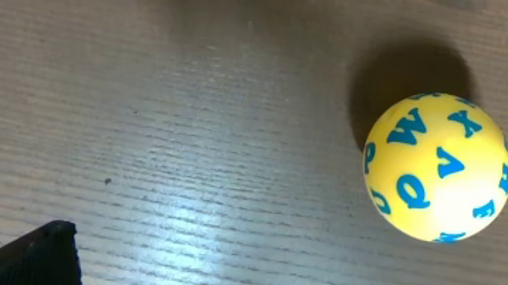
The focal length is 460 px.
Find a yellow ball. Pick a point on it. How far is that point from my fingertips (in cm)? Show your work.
Where the fingertips would meet: at (287, 247), depth ≈ 9.5 cm
Yellow ball: at (437, 156), depth ≈ 18.2 cm
Ahead = object depth - fingertip depth = 18.2 - 9.5 = 8.7 cm
Right of the fingertips ≈ 5.9 cm
Down from the fingertips ≈ -0.5 cm
Straight-line distance = sqrt(ahead^2 + right^2 + down^2) = sqrt(8.7^2 + 5.9^2 + (-0.5)^2) = 10.5 cm
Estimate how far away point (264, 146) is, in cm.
23.6
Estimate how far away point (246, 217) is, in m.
0.239
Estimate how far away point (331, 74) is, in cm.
23.6
